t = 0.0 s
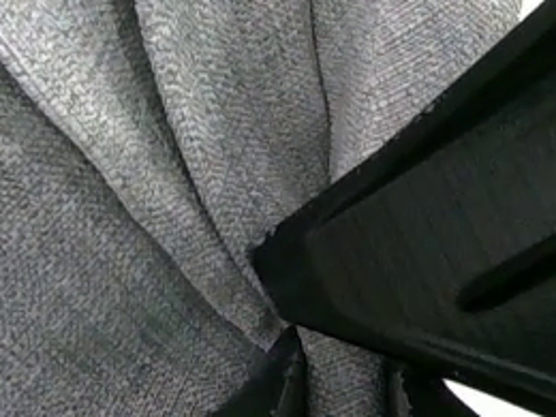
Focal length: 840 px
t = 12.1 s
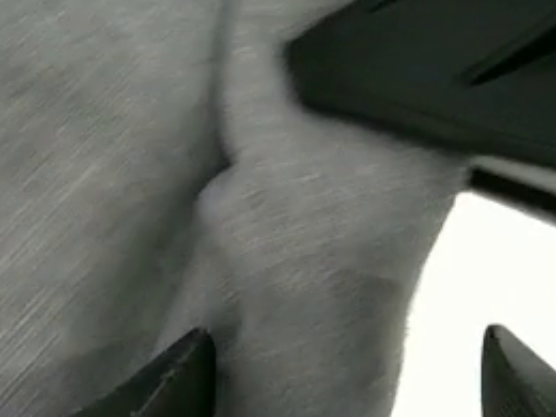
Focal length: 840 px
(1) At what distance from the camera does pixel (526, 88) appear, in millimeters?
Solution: 126
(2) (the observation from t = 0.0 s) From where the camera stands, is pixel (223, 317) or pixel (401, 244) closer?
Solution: pixel (401, 244)
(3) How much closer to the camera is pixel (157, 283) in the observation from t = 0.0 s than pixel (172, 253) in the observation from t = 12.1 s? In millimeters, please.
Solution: 24
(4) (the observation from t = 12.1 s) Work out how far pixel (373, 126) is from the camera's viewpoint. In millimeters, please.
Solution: 143
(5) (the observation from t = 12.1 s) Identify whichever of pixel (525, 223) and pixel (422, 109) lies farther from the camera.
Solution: pixel (525, 223)
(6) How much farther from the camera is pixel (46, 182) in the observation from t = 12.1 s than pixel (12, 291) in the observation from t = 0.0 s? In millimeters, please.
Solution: 27
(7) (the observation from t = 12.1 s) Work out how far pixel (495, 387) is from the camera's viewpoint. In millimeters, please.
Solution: 128
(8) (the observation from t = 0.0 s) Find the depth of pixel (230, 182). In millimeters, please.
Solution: 134
